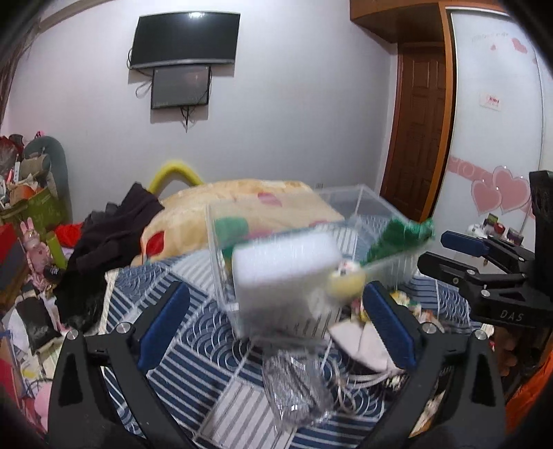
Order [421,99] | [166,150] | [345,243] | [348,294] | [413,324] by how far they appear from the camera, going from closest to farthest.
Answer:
[413,324] < [348,294] < [345,243] < [166,150] < [421,99]

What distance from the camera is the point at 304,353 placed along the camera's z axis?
0.163 m

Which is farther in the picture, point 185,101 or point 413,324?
point 185,101

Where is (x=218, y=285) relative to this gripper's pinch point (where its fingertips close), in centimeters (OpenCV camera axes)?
(-4.9, 1.7, 3.8)

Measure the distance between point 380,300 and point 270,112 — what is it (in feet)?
5.341

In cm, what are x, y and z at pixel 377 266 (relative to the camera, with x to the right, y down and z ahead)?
(10.0, 4.2, 19.1)

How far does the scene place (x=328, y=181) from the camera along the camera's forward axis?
2.000 m

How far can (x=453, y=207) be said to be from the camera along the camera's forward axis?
986mm

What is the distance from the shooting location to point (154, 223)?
1.949 ft

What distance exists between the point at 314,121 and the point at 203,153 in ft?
3.118

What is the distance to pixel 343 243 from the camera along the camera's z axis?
32.6 centimetres

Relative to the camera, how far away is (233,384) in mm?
152

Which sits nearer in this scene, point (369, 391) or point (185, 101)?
point (369, 391)

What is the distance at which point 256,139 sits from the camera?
1.521 metres

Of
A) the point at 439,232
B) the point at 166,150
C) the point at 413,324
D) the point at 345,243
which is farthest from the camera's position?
the point at 166,150

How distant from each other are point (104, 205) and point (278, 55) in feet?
5.686

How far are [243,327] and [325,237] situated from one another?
112 millimetres

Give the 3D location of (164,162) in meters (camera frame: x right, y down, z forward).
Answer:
(-0.795, -0.432, 1.308)

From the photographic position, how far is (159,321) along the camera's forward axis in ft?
0.226

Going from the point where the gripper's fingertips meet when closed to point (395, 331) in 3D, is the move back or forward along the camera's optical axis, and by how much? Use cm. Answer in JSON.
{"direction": "back", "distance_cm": 6.3}

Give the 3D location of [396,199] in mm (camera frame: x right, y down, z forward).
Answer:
(1300, -260, 2046)

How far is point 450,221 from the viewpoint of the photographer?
102.2cm

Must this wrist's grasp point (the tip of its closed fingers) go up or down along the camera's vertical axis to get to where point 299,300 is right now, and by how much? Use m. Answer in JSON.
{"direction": "down", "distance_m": 0.032}

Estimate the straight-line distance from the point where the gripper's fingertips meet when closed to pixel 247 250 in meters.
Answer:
0.027

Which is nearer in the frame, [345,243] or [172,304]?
[172,304]

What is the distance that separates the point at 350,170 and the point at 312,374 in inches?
84.59

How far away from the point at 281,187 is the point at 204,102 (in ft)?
2.749
